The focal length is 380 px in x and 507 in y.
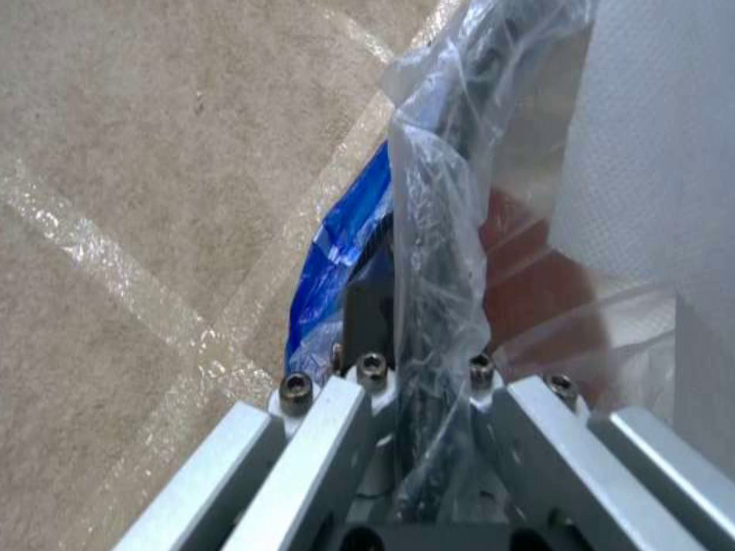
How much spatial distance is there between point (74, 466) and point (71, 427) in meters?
0.030

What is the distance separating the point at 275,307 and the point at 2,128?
386mm

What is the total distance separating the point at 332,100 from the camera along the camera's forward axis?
64.9 centimetres

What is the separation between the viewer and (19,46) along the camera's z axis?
531 mm

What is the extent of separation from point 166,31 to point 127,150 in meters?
0.199

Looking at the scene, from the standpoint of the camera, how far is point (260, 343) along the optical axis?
1.496 ft

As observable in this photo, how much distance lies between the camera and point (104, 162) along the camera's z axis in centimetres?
49.5

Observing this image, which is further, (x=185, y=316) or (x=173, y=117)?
(x=173, y=117)

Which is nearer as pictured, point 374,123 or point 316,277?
point 316,277

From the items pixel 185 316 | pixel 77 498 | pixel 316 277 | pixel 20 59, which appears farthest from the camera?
pixel 20 59

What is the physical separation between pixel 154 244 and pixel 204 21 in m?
0.345

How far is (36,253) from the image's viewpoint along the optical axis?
0.429 m

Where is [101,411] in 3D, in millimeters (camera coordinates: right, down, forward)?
(-273, 105, 387)

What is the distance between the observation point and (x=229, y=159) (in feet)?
1.798

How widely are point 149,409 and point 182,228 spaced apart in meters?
0.176

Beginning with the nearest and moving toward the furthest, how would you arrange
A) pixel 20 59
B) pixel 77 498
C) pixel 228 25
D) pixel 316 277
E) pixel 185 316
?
1. pixel 316 277
2. pixel 77 498
3. pixel 185 316
4. pixel 20 59
5. pixel 228 25

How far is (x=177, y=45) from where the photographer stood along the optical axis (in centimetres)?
60.7

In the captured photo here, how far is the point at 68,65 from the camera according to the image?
538 millimetres

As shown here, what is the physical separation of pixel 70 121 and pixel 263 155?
0.830 feet

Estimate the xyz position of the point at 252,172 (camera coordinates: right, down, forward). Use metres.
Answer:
(-0.166, -0.112, 0.549)

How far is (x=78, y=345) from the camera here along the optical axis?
405 millimetres

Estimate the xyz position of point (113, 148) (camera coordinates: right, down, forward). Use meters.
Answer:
(-0.341, -0.129, 0.506)

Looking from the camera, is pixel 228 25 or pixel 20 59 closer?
pixel 20 59
